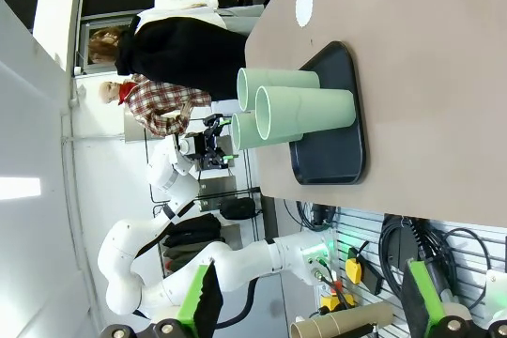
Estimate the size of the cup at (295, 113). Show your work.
True span: about 17.1 cm
Edges: (255, 113), (355, 113)
Span in pixels = 355 - 255 = 100 px
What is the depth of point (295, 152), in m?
0.86
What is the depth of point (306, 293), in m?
3.75
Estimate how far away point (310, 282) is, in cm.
107.5
